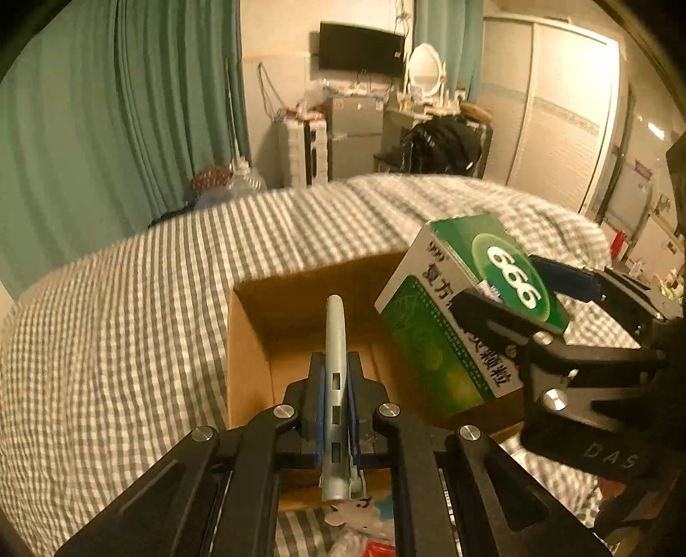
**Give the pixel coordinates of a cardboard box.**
(253, 343)

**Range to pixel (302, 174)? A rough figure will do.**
Depth: 165 cm.

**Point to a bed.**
(107, 326)

